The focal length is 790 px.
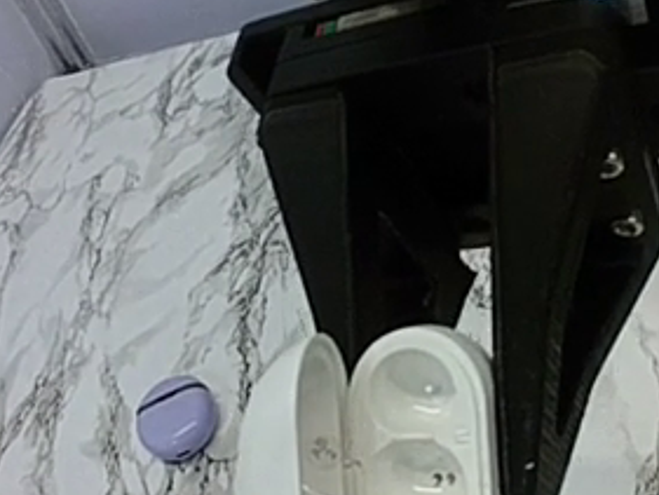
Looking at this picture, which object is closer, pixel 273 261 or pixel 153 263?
pixel 273 261

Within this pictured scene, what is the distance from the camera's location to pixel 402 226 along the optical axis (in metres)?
0.161

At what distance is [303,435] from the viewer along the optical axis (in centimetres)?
11.6

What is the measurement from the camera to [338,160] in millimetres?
144

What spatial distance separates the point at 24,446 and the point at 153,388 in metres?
0.119

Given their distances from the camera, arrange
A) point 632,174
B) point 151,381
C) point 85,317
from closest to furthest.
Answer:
point 632,174 → point 151,381 → point 85,317

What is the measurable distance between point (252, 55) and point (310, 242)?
53 mm

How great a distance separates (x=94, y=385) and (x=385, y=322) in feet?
1.299

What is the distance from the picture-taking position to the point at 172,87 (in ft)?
2.336

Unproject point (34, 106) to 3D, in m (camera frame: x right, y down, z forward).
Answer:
(-0.318, -0.146, 0.801)

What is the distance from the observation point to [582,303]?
0.149m

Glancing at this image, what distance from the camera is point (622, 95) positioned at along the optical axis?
129 millimetres

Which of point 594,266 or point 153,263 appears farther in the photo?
point 153,263

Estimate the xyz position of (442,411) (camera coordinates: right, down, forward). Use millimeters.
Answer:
(17, 25, 120)

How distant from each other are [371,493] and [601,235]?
6.9 centimetres

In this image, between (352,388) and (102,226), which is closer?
(352,388)

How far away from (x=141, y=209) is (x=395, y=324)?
47.8 centimetres

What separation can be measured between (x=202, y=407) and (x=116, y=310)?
0.140m

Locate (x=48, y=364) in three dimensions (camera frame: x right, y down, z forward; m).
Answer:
(-0.199, 0.081, 0.533)

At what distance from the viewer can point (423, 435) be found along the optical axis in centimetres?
12.0

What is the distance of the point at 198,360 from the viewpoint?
0.483 metres

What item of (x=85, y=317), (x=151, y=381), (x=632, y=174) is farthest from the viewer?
(x=85, y=317)

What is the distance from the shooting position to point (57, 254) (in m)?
0.610
